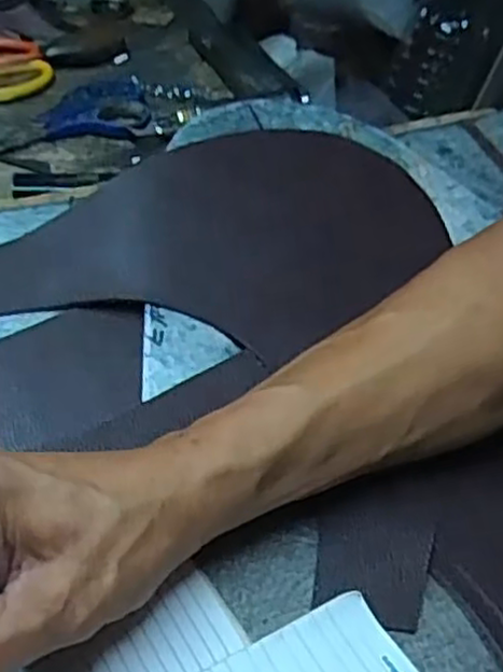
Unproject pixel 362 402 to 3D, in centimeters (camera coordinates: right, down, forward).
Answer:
(4.4, 2.7, 31.0)

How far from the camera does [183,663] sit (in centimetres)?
27.4

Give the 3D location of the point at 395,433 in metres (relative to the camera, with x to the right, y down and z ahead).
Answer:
(0.060, 0.041, 0.321)

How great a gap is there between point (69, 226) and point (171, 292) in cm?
8.5

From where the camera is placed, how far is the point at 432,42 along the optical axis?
1.774 m

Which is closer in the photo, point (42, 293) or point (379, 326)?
point (379, 326)

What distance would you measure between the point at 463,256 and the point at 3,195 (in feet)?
1.045

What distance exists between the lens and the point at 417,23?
5.808ft

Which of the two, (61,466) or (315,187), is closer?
(61,466)

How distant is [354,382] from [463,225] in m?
0.213

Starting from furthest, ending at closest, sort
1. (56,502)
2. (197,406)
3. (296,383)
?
(197,406)
(296,383)
(56,502)

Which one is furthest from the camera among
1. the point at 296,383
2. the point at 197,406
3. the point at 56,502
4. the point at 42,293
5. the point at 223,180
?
the point at 223,180

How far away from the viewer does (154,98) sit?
0.633 meters

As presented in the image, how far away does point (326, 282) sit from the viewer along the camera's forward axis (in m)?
0.449

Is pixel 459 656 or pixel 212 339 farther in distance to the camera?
pixel 212 339

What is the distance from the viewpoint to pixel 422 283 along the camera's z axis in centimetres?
35.5

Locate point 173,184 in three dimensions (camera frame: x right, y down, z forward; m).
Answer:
(-0.047, -0.089, 0.462)

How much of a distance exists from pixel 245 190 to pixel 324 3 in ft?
5.273

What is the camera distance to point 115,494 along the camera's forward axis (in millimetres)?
253

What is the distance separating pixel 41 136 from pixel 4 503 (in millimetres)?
401

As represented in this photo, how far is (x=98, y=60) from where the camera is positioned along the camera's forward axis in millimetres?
670

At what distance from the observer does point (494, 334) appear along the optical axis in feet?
1.097
